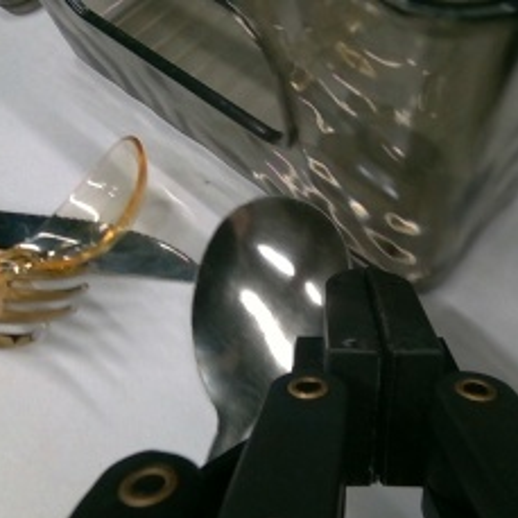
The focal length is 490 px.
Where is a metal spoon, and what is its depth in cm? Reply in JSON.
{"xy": [259, 299], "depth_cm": 9.2}
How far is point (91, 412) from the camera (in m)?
0.116
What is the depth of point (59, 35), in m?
0.176
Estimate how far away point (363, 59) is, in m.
0.063
